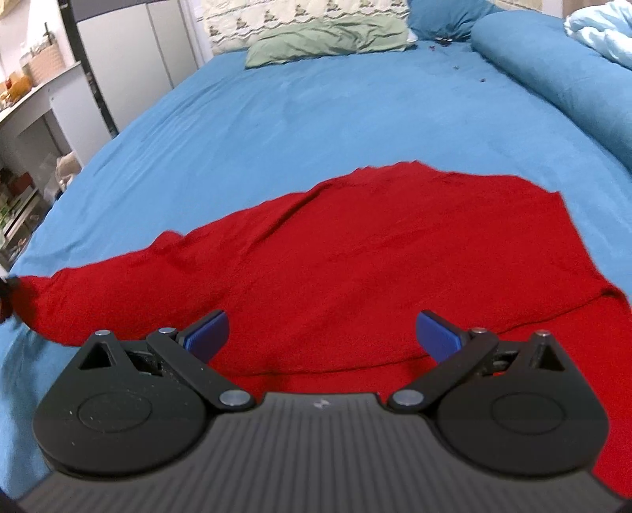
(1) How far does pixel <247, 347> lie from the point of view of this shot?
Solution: 23.1 centimetres
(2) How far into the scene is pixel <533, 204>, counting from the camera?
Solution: 27.9 centimetres
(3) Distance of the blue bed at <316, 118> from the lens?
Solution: 49.1 centimetres
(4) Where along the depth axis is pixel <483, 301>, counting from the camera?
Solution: 22.1 centimetres
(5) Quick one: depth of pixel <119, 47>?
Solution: 68.4 centimetres
